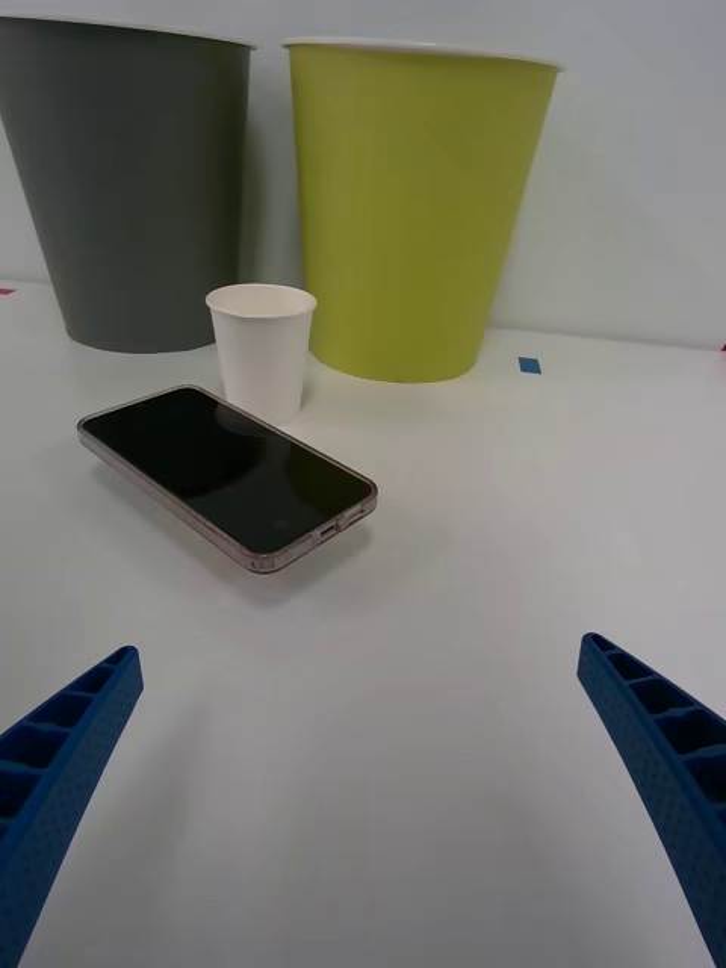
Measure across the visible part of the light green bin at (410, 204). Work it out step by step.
True size: about 22.6 cm
Edge pixels: (395, 382), (423, 50)
Size in pixels = sqrt((423 - 395)^2 + (382 - 50)^2) = 333 px
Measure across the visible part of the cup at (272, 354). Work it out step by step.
True size: about 6.1 cm
Edge pixels: (217, 347), (307, 359)
Size in pixels = sqrt((307 - 217)^2 + (359 - 347)^2) = 91 px
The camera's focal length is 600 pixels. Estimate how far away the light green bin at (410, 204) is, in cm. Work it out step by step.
Depth = focal length * true size / size in pixels = 600 * 22.6 / 333 = 40.7 cm
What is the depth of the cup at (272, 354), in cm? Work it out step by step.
Depth = focal length * true size / size in pixels = 600 * 6.1 / 91 = 40.2 cm
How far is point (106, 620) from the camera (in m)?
0.26
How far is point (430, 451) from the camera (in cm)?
40.4
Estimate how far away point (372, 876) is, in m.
0.18
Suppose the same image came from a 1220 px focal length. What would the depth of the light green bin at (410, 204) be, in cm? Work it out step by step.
Depth = focal length * true size / size in pixels = 1220 * 22.6 / 333 = 82.8 cm
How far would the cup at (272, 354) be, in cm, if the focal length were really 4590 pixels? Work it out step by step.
Depth = focal length * true size / size in pixels = 4590 * 6.1 / 91 = 307.7 cm
